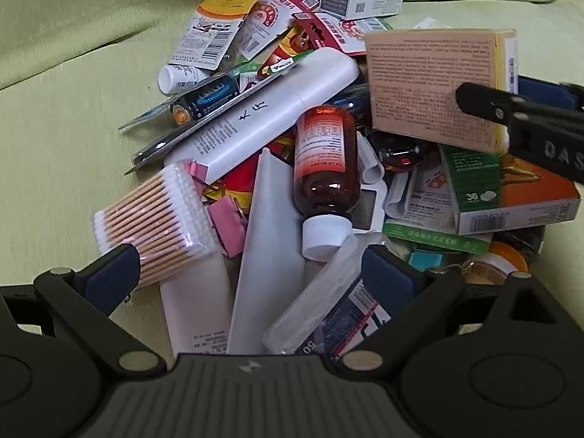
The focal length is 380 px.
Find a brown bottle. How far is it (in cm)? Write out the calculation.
Position in the image: (325, 164)
Endpoints: (294, 183), (360, 183)
Size in the image = 360 − 294 = 66 px
True size ≈ 4.0 cm
Distance = focal length × true size ÷ size in the image = 380 × 4.0 ÷ 66 = 23.0 cm
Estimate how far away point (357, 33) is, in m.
0.339
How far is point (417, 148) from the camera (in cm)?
25.0
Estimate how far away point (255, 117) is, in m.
0.262
